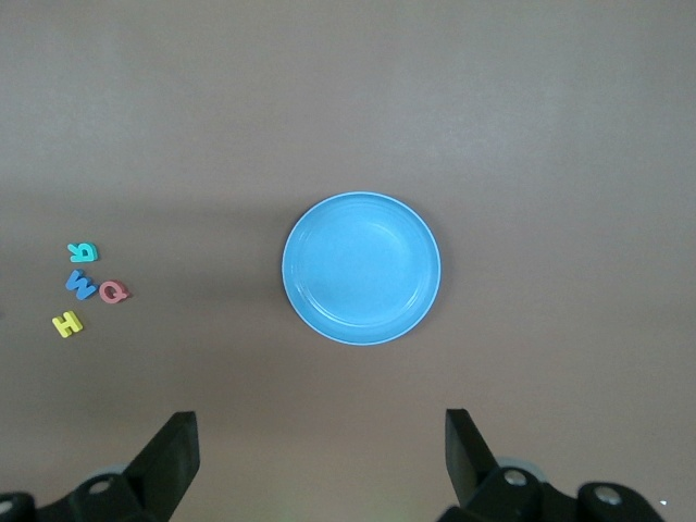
How far do the fingertips need to slide left or right to match up with the blue plate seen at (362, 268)?
A: right by 1.2 in
B: left by 1.2 in

A: right by 1.2 in

how far forward along the approach axis is the blue plate relative to the finger tips
A: 30.5 in
B: 15.1 in
C: 124.1 in
D: 61.5 in

B: 15.1 in

